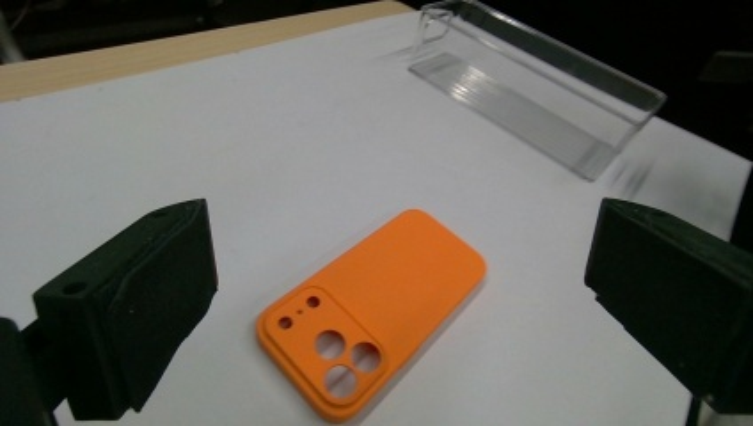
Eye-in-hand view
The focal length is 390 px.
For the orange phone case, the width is 2.9 in.
